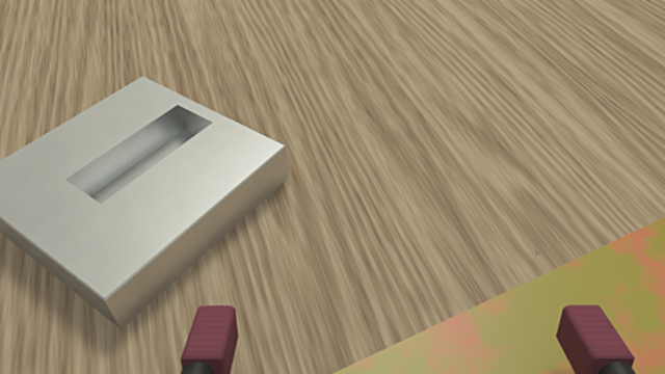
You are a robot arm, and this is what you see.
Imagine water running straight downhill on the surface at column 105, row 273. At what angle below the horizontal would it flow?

about 0°

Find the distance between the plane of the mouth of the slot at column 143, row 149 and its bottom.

about 0.013 meters

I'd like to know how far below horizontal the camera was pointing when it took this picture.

about 46°

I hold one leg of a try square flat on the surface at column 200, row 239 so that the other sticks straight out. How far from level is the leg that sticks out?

about 0°

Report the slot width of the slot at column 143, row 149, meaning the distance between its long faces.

about 0.020 meters

